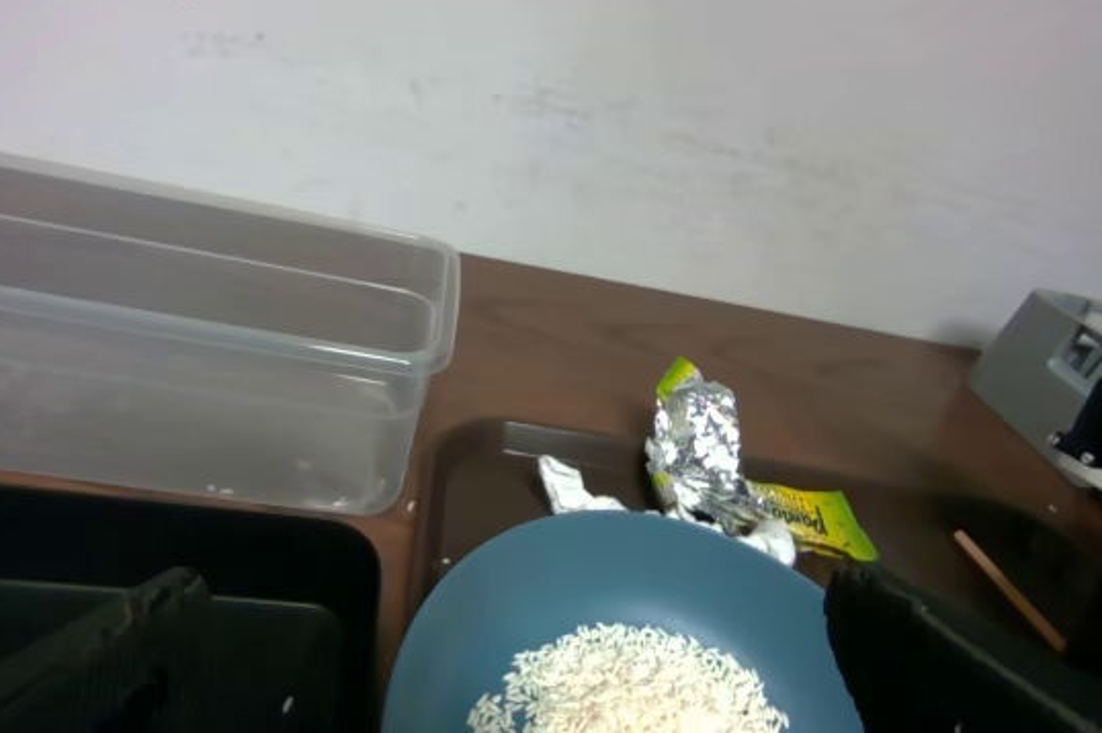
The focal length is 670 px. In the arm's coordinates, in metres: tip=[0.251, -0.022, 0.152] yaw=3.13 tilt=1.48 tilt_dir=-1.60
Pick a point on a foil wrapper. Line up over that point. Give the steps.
Foil wrapper: at (697, 473)
Spot straight below the gripper: below the image
Offset right in the image ≈ 0.134 m
Offset up in the image ≈ 0.213 m
Image right, in the arm's axes = (cos(yaw), sin(yaw)) = (cos(3.13), sin(3.13)) = (-1.000, 0.012)
Image up, in the arm's axes = (-sin(yaw), cos(yaw)) = (-0.012, -1.000)
Move = offset right × image right + offset up × image up = 0.134 × (-1.000, 0.012) + 0.213 × (-0.012, -1.000) = (-0.137, -0.211) m
Goal = tip + move = (0.251, -0.022) + (-0.137, -0.211) = (0.114, -0.233) m
Length of the move = √((-0.137)² + (-0.211)²) = 0.252 m
Lined up already (within 0.02 m)? 0.252 ≥ 0.02, so no
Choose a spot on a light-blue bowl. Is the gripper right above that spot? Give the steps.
Light-blue bowl: at (582, 568)
Spot straight below the gripper: below the image
Offset right in the image ≈ 0.063 m
Offset up in the image ≈ 0.135 m
Image right, in the arm's axes = (cos(yaw), sin(yaw)) = (cos(3.13), sin(3.13)) = (-1.000, 0.012)
Image up, in the arm's axes = (-sin(yaw), cos(yaw)) = (-0.012, -1.000)
Move = offset right × image right + offset up × image up = 0.063 × (-1.000, 0.012) + 0.135 × (-0.012, -1.000) = (-0.065, -0.134) m
Goal = tip + move = (0.251, -0.022) + (-0.065, -0.134) = (0.186, -0.156) m
Length of the move = √((-0.065)² + (-0.134)²) = 0.149 m
Lined up (within 0.02 m)? 0.149 ≥ 0.02, so no
